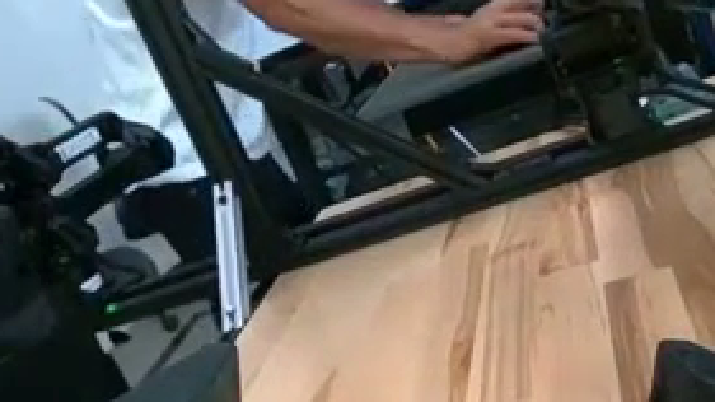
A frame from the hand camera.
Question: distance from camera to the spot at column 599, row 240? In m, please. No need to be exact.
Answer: Roughly 0.60 m.

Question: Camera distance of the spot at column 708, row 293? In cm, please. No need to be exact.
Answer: Roughly 47 cm.

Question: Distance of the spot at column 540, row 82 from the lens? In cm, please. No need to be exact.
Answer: Roughly 103 cm.

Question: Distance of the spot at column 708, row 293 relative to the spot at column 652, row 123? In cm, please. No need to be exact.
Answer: Roughly 29 cm.

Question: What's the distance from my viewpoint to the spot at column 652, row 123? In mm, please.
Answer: Roughly 727 mm.

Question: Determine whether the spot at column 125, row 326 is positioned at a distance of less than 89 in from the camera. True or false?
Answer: True.

